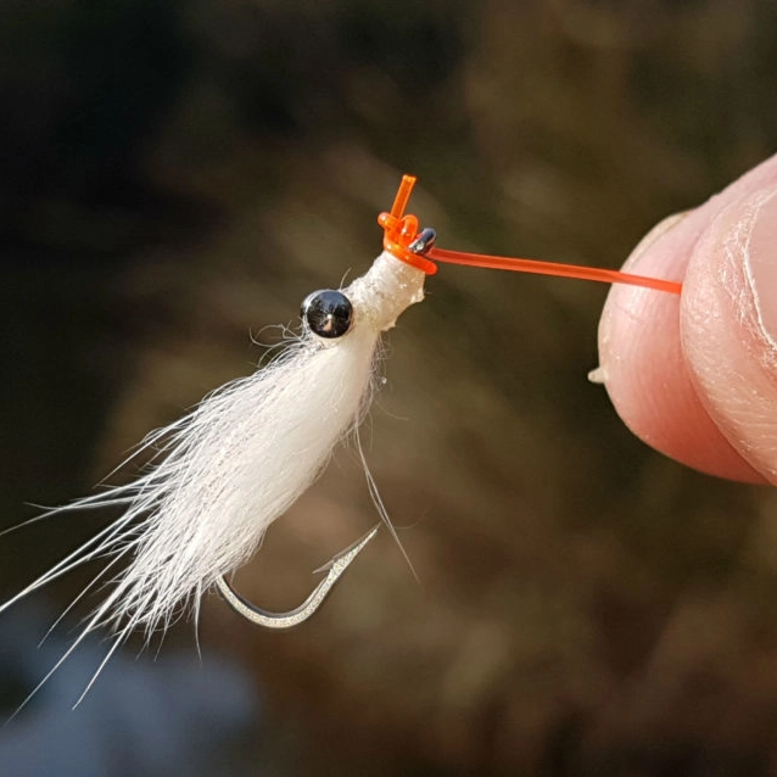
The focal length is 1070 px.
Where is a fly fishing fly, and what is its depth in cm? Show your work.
Position in the image: (260, 450)
Edge pixels: (46, 675), (479, 255)
Apparent size = √((479 − 46)² + (675 − 255)²) = 603 px
Actual size ≈ 4.1 cm
Depth = focal length × actual size ÷ apparent size = 1070 × 4.1 ÷ 603 = 7.3 cm
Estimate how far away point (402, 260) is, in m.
0.069
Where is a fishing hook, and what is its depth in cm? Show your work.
Position in the image: (303, 605)
Edge pixels: (238, 614), (379, 527)
Apparent size = √((379 − 238)² + (614 − 527)²) = 166 px
Actual size ≈ 1.1 cm
Depth = focal length × actual size ÷ apparent size = 1070 × 1.1 ÷ 166 = 7.1 cm
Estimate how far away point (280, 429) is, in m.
0.072
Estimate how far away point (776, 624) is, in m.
0.107
